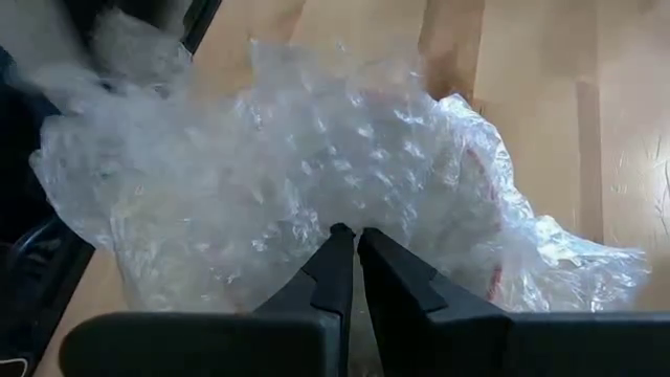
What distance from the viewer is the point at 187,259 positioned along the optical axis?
13.0 cm

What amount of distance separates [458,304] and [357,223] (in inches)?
2.90

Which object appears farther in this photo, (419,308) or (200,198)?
(200,198)

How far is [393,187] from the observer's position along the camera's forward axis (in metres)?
0.138

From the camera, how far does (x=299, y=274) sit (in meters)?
0.072

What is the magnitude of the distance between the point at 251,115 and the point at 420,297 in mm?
117

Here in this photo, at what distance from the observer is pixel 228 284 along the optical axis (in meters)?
0.128

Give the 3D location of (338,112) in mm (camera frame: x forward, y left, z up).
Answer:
(151, -1, 34)

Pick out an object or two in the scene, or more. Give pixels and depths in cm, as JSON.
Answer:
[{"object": "bubble wrap", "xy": [345, 209], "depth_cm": 13.5}]

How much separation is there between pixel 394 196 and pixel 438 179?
0.019m

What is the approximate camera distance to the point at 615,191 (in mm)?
161

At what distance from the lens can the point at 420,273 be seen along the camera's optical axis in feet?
0.241

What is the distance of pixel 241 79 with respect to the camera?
16.3 centimetres

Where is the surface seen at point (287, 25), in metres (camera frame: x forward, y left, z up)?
(0.173, 0.025, 0.084)

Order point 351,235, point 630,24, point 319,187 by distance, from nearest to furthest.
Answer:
point 351,235, point 319,187, point 630,24

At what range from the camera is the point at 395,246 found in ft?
0.296

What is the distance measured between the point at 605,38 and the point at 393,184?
0.159 metres
